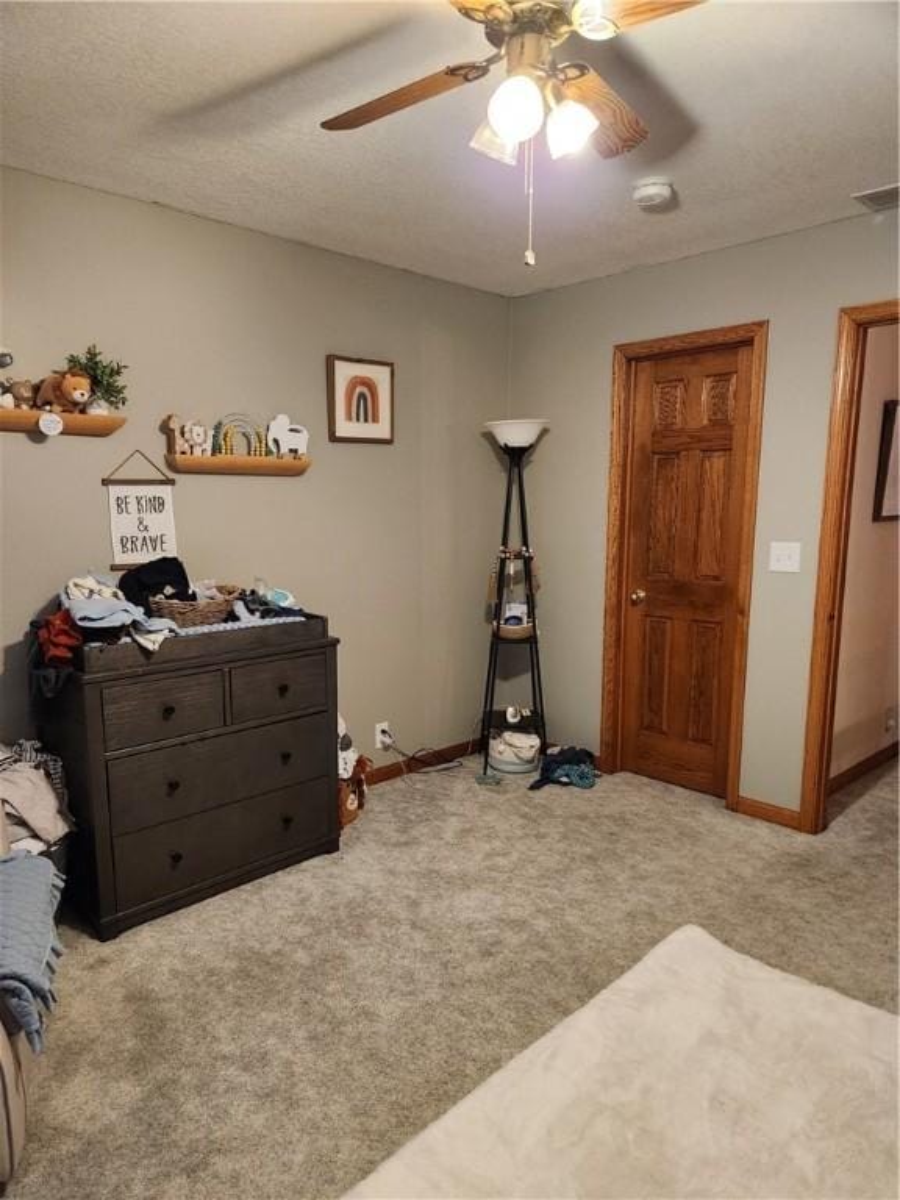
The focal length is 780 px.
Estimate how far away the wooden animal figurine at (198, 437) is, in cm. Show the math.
Edges: (196, 422), (196, 457)
True span ≈ 13.5 cm
Apparent span = 457 − 422 = 35 px
Depth = focal length × true span ÷ apparent span = 780 × 13.5 ÷ 35 = 300.9 cm
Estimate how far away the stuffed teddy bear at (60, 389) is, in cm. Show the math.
Edges: (36, 392), (91, 392)
True span ≈ 19.0 cm
Apparent span = 91 − 36 = 55 px
Depth = focal length × true span ÷ apparent span = 780 × 19.0 ÷ 55 = 269.5 cm
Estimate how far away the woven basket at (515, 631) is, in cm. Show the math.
Edges: (497, 633), (533, 632)
True span ≈ 18.5 cm
Apparent span = √((533 − 497)² + (633 − 632)²) = 36 px
Depth = focal length × true span ÷ apparent span = 780 × 18.5 ÷ 36 = 400.8 cm
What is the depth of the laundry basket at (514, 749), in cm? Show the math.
Edges: (488, 753), (540, 753)
True span ≈ 26.7 cm
Apparent span = 540 − 488 = 52 px
Depth = focal length × true span ÷ apparent span = 780 × 26.7 ÷ 52 = 400.5 cm
